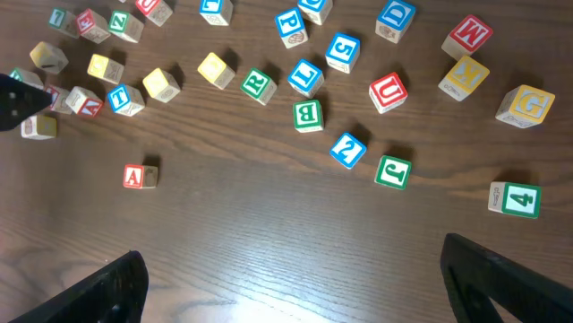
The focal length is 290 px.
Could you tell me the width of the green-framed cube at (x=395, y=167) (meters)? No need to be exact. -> about 0.03 meters
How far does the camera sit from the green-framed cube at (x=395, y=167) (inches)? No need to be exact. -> about 12 inches
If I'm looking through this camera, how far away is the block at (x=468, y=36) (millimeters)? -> about 293 millimeters
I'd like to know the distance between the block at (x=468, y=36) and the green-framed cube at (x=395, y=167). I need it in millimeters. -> about 152 millimeters
